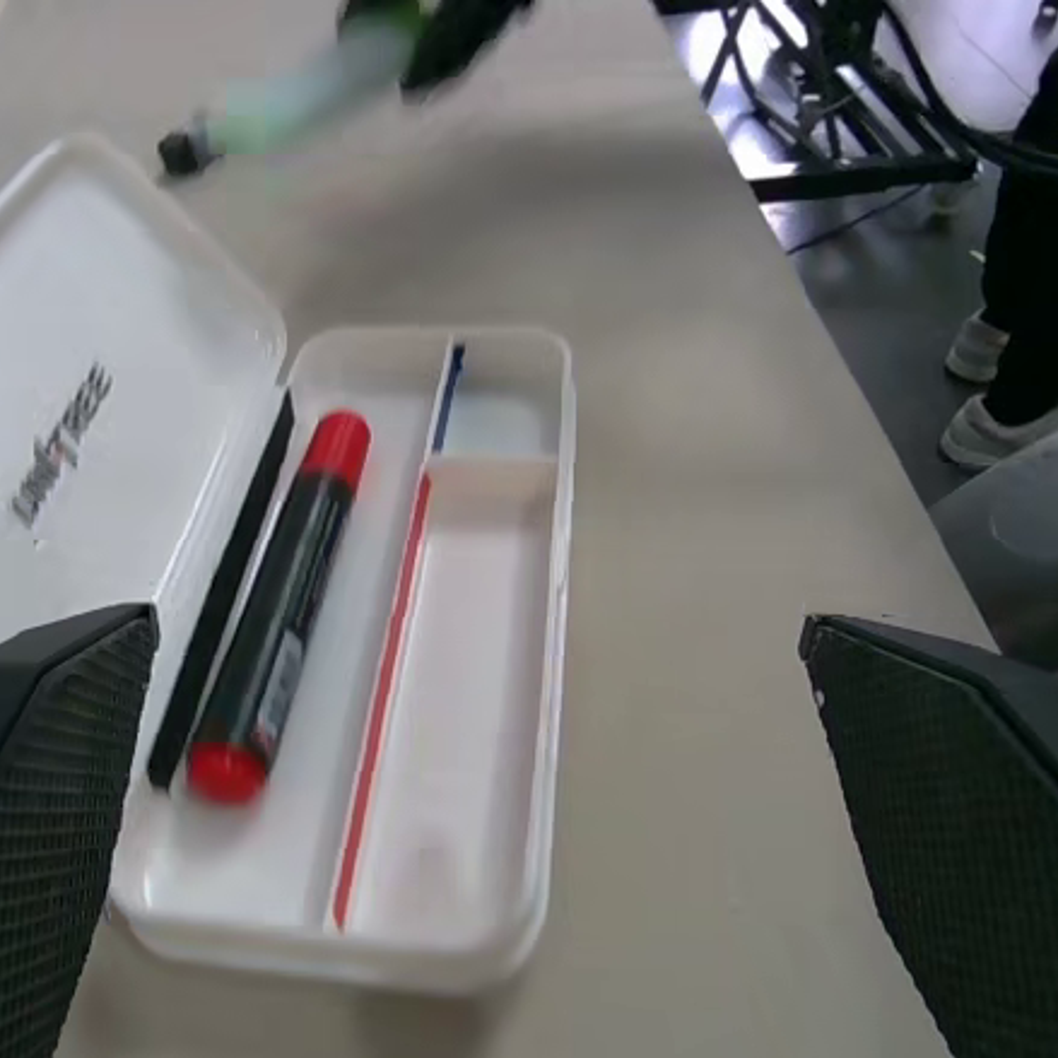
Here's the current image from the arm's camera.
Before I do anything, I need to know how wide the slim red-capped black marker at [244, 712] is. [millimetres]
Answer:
15 millimetres
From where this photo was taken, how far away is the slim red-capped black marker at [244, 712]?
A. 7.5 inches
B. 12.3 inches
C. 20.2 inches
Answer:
A
